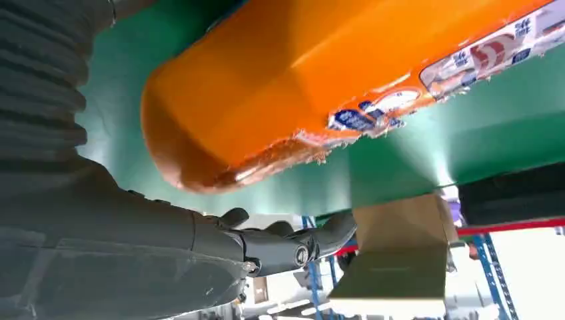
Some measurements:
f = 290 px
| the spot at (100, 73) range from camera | 0.18 m. |
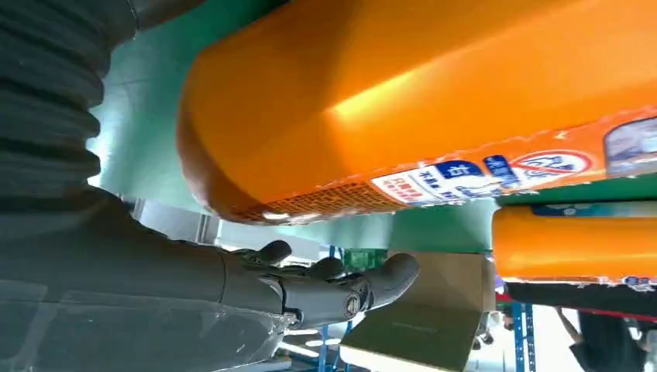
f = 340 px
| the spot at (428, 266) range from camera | 0.72 m. |
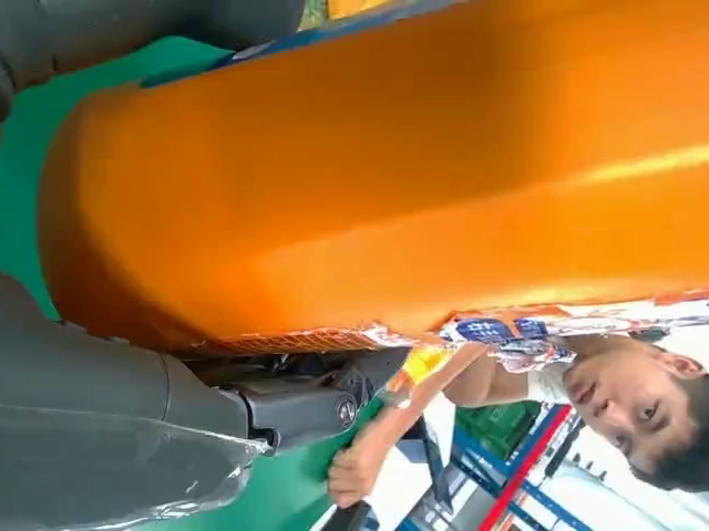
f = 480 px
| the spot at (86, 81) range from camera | 0.21 m. |
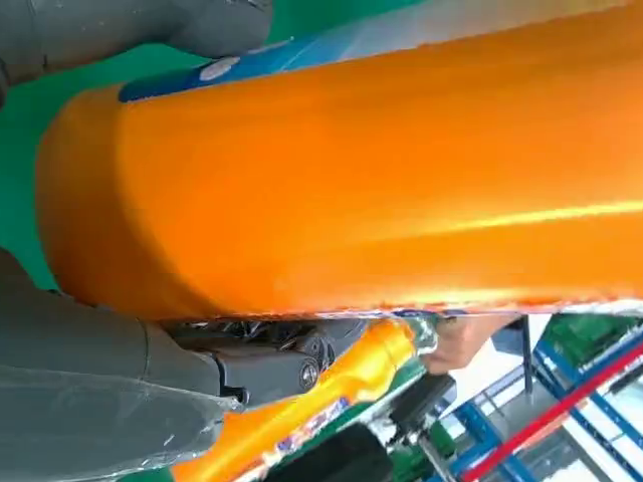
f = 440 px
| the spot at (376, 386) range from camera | 0.44 m. |
